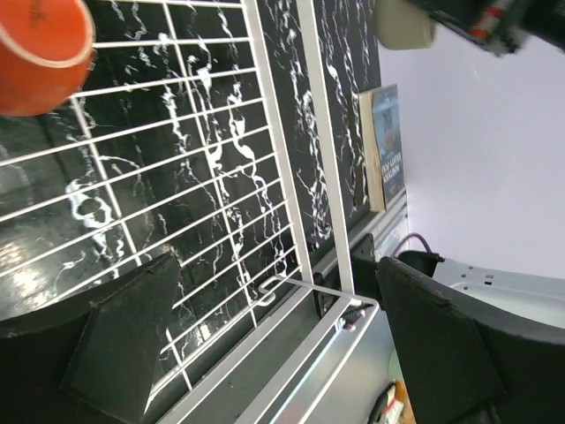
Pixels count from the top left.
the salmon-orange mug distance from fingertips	13.2cm.
